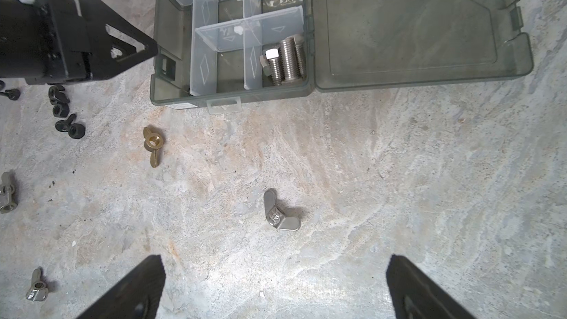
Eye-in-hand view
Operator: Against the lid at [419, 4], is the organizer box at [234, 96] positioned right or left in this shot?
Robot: left
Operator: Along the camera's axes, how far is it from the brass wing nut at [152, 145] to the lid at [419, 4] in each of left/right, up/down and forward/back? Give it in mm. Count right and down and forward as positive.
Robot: +326, -149, -55
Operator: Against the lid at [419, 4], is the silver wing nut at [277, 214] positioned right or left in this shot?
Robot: left
